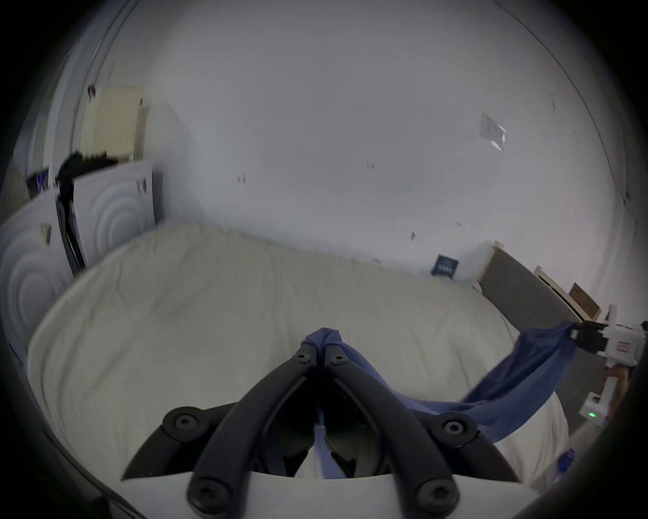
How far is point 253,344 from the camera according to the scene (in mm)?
434

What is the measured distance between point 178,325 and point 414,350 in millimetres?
689

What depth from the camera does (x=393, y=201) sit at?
0.820 m

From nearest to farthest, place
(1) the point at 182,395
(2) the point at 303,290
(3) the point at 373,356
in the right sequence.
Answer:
1. (1) the point at 182,395
2. (3) the point at 373,356
3. (2) the point at 303,290

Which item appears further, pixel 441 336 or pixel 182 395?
pixel 441 336

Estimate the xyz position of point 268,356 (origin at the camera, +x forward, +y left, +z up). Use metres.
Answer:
(0.416, 0.136, -0.232)

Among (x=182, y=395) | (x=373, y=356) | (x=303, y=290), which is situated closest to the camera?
(x=182, y=395)

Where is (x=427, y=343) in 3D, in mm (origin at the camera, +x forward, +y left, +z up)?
(534, -336, -271)

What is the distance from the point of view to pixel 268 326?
497mm

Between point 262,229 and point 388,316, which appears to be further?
point 262,229

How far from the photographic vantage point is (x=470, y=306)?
0.712m

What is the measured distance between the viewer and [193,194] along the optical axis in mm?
747

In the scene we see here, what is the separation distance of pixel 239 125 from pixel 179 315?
2.571 ft

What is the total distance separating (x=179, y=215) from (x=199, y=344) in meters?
0.719

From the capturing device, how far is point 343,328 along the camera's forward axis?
546 mm

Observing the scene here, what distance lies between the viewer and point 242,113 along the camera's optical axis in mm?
629

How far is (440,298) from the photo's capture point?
2.463 ft

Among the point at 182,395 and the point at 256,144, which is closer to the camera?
the point at 182,395

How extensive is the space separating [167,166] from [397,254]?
1.219m

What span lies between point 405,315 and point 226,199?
920mm

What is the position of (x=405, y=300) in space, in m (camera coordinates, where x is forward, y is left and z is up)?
(0.711, -0.321, -0.161)

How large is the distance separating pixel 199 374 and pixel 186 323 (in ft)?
0.533

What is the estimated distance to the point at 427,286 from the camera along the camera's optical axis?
83.4 centimetres
